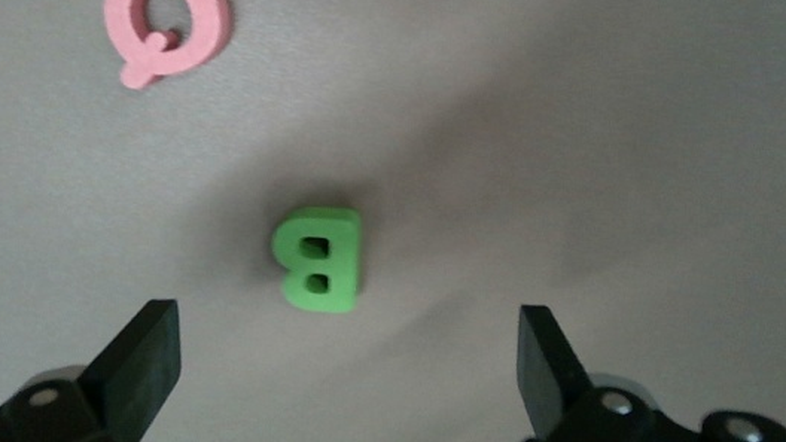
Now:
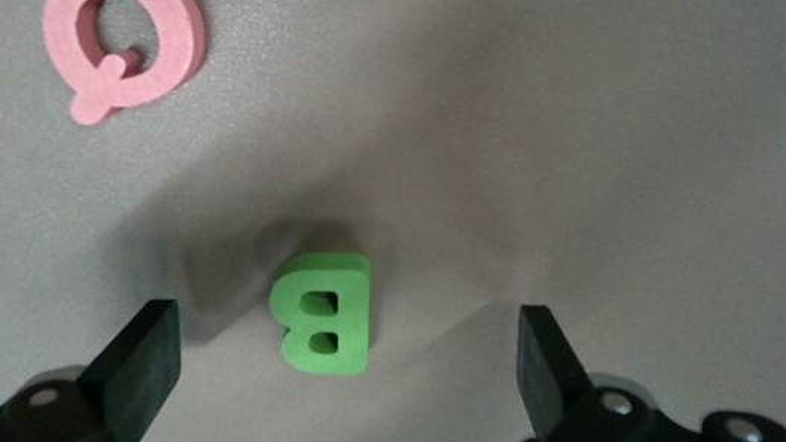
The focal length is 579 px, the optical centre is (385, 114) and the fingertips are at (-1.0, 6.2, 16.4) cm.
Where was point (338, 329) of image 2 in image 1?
[329, 272]
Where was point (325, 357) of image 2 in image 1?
[318, 297]
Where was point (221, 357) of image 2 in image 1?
[232, 295]
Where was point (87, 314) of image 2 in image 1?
[125, 253]
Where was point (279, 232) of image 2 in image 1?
[284, 187]
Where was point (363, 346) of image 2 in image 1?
[351, 287]
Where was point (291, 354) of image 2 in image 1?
[289, 293]
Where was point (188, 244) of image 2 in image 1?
[210, 195]
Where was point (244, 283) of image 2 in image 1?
[254, 229]
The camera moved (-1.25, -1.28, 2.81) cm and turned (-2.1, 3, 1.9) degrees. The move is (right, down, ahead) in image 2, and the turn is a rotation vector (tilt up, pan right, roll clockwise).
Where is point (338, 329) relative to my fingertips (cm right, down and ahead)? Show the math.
Match in image 1: (329, 272)
Lens distortion: small
Corrected for the turn = (329, 272) rotated by (2.1, -3, -1.9) degrees = (304, 253)
Parallax in y = 253 − 329 = -76 px
Pixels from centre = 253 − 114 = 139 px
Depth = (focal length × move down − pixels from centre × move ahead) ÷ parallax = (579 × (-1.28) − 139 × 2.81) ÷ (-76) = (-741.12 − 390.59) ÷ (-76) = -1131.71 ÷ (-76) = 14.9 cm
Right of the camera = (x − centre x) × depth ÷ focal length = (338 − 385) × 14.9 ÷ 579 = -1.2 cm
Down from the camera = (y − centre y) × depth ÷ focal length = (329 − 114) × 14.9 ÷ 579 = 5.5 cm
From the fingertips = (right, down, depth) − fingertips = (-1.2, 5.5, 14.9) − (-1.0, 6.2, 16.4) = (-0.2, -0.7, -1.5) cm
Between the fingers? yes
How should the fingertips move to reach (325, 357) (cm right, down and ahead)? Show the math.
Match in image 1: (318, 297)
Lens distortion: small
Corrected for the turn = (318, 297) rotated by (2.1, -3, -1.9) degrees = (294, 278)
Parallax in y = 278 − 357 = -79 px
Pixels from centre = 278 − 114 = 164 px
Depth = (focal length × move down − pixels from centre × move ahead) ÷ parallax = (579 × (-1.28) − 164 × 2.81) ÷ (-79) = (-741.12 − 460.84) ÷ (-79) = -1201.96 ÷ (-79) = 15.2 cm
Right of the camera = (x − centre x) × depth ÷ focal length = (325 − 385) × 15.2 ÷ 579 = -1.6 cm
Down from the camera = (y − centre y) × depth ÷ focal length = (357 − 114) × 15.2 ÷ 579 = 6.4 cm
From the fingertips = (right, down, depth) − fingertips = (-1.6, 6.4, 15.2) − (-1.0, 6.2, 16.4) = (-0.6, 0.2, -1.2) cm
Between the fingers? yes
